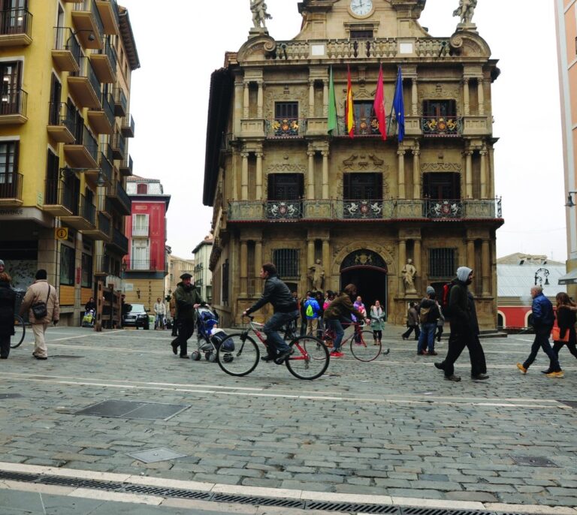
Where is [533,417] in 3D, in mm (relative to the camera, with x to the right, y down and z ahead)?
(2821, 1845, 6680)

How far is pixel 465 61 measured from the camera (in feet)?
99.5

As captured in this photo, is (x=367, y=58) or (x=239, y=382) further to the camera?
(x=367, y=58)

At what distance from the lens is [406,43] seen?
30.8m

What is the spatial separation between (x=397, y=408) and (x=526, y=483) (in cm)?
296

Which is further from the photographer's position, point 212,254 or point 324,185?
point 212,254

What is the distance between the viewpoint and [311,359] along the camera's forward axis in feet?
31.4

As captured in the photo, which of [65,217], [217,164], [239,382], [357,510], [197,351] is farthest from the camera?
[217,164]

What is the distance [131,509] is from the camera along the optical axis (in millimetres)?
3576

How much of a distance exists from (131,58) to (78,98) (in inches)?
755

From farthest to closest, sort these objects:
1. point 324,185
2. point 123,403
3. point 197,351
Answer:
point 324,185, point 197,351, point 123,403

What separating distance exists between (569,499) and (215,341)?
831 centimetres

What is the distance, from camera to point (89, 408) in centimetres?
664

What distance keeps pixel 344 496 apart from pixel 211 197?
5932 cm

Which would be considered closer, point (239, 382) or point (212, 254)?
point (239, 382)

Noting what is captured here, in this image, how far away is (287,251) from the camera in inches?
1196

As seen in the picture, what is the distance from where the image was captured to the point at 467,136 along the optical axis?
2984cm

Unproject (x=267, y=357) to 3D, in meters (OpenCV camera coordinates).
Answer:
(-0.34, 1.64, 9.50)

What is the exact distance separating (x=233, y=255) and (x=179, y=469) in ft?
86.5

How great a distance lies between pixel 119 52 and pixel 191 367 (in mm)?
35462

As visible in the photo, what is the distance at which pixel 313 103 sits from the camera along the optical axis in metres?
30.6

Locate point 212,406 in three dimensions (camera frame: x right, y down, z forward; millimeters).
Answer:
(-899, 1776, 6918)

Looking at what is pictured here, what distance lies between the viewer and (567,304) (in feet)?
37.9
